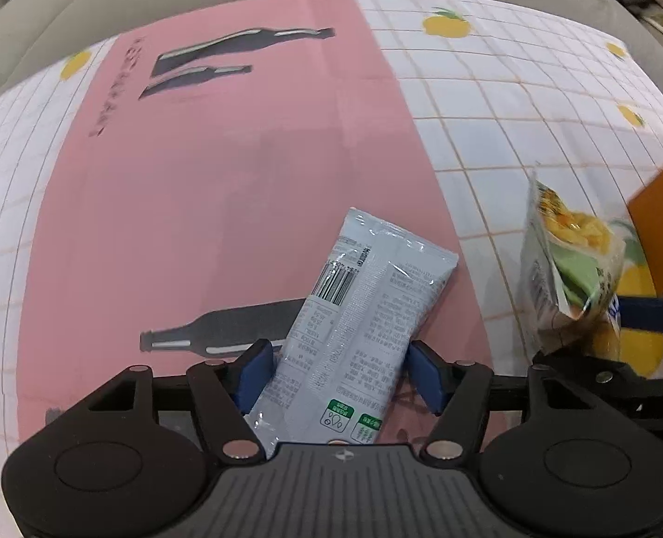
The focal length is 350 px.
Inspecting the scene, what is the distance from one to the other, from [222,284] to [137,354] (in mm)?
61

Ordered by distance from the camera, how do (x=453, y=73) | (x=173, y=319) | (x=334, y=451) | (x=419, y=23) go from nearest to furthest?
(x=334, y=451) < (x=173, y=319) < (x=453, y=73) < (x=419, y=23)

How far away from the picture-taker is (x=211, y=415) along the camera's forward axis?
73mm

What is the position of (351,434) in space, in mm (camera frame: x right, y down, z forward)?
(8, 68, 132)

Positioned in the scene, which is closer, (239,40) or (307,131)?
(307,131)

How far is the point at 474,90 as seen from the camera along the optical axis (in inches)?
9.27

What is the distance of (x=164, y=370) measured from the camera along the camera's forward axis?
0.156 meters

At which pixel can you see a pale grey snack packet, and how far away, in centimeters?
(366, 309), 14.9 centimeters

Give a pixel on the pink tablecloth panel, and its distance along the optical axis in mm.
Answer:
[202,179], 199 mm

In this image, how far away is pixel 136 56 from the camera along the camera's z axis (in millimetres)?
266

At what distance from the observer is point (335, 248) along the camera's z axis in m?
0.163

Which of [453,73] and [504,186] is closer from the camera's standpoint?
[504,186]

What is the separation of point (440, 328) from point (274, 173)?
129mm

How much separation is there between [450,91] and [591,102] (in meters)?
0.170

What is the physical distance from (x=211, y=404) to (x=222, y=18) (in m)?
0.379

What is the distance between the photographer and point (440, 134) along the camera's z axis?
21.4cm

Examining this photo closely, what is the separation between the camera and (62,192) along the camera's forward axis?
0.658 feet

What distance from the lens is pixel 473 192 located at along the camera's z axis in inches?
7.72

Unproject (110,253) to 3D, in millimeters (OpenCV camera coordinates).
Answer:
(-135, -9, 181)
